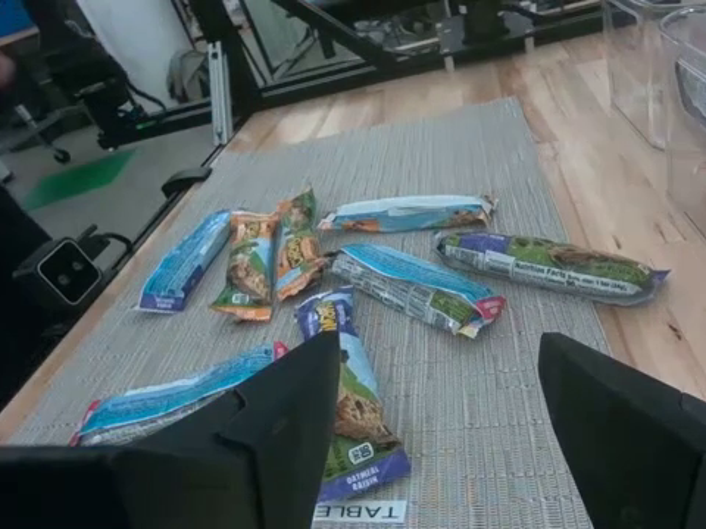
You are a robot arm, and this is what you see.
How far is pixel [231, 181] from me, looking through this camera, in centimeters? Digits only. 55.3
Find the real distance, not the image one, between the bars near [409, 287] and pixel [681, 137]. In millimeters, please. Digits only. 212
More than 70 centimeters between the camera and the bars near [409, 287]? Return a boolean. False
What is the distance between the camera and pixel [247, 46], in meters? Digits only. 0.734
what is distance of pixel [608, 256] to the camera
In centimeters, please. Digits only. 25.6
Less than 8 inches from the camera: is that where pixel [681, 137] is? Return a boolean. False
